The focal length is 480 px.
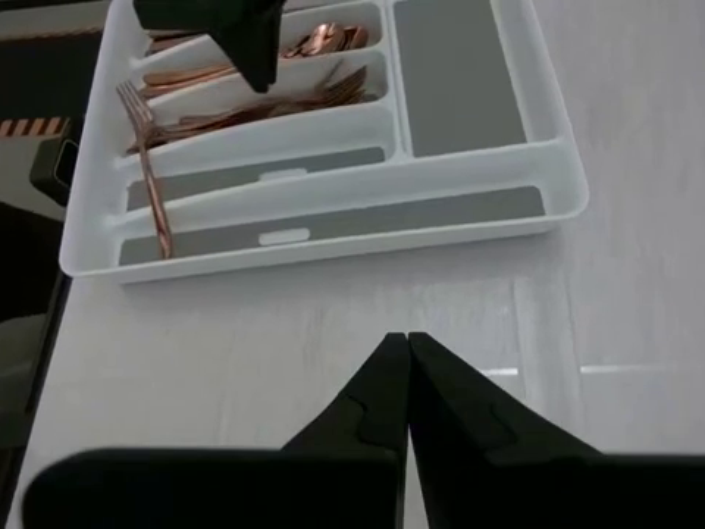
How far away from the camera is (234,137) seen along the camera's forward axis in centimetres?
40.5

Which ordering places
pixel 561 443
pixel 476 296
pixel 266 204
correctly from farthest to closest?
pixel 266 204 → pixel 476 296 → pixel 561 443

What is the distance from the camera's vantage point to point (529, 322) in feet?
1.104

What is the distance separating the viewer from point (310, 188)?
1.229 ft

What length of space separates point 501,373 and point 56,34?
2238 millimetres

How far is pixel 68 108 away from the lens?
1.708 metres

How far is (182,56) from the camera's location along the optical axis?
465 mm

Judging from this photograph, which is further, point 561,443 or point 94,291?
point 94,291

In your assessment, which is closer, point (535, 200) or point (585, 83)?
point (535, 200)

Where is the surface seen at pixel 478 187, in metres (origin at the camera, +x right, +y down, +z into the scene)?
(0.100, -0.061, 0.379)

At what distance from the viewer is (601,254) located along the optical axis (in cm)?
34.8

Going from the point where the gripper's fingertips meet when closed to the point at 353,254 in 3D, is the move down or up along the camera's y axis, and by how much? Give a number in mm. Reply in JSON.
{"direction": "up", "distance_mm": 27}

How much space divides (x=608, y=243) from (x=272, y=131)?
28.0 cm

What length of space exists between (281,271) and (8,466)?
0.819ft

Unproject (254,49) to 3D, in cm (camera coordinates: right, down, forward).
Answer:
(-7.2, -15.9, 35.2)

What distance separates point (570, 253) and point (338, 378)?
7.70 inches

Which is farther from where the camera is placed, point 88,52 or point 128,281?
point 88,52

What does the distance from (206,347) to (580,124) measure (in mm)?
356

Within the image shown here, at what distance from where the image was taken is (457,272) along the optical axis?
0.361 metres

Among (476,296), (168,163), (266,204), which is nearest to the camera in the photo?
(476,296)

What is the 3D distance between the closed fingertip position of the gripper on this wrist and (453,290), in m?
0.254

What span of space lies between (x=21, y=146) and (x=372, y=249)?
180.5 centimetres

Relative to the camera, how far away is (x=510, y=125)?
1.317ft

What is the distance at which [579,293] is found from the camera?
0.340m

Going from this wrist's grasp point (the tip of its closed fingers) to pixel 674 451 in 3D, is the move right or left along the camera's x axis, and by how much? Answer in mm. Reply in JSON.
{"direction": "right", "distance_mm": 189}

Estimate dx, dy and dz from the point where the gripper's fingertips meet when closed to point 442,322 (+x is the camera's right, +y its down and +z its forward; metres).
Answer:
(0.054, 0.023, 0.238)

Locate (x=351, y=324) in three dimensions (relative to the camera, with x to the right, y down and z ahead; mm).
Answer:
(0, 45, 357)
